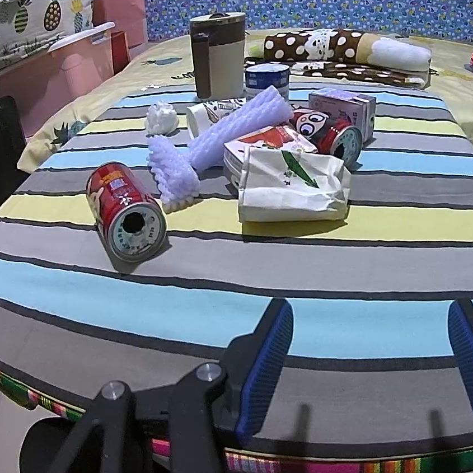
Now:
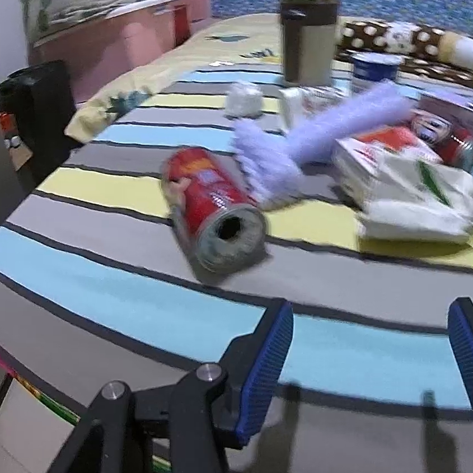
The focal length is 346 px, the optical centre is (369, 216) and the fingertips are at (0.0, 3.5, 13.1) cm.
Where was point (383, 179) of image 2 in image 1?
[252, 170]
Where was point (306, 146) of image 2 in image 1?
[203, 152]
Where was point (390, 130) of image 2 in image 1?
[273, 129]
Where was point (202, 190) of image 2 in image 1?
[112, 194]
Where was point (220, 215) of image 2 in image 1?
[123, 212]
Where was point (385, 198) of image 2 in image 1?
[256, 186]
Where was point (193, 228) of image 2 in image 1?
[106, 227]
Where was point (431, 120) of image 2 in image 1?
[313, 116]
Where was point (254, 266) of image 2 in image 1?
[158, 254]
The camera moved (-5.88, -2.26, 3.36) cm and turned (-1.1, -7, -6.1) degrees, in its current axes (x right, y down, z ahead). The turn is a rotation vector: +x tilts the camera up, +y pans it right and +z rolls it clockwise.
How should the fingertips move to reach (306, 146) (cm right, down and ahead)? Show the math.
In image 1: (203, 152)
Lens distortion: too large to triangulate
Depth by eye ≈ 27.8 cm
Right of the camera ≈ -5.2 cm
Down from the camera ≈ -5.8 cm
Offset = (right, down, depth) - fingertips = (-5.2, -5.8, 27.8) - (0.0, 3.5, 13.1) = (-5.2, -9.3, 14.7) cm
If I closed now, would that point be between the fingertips? no
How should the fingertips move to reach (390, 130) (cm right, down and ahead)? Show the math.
In image 1: (273, 129)
Lens distortion: too large to triangulate
Depth by eye ≈ 27.7 cm
Right of the camera ≈ 1.8 cm
Down from the camera ≈ -7.0 cm
Offset = (right, down, depth) - fingertips = (1.8, -7.0, 27.7) - (0.0, 3.5, 13.1) = (1.8, -10.5, 14.6) cm
If I closed now, would that point be between the fingertips? no
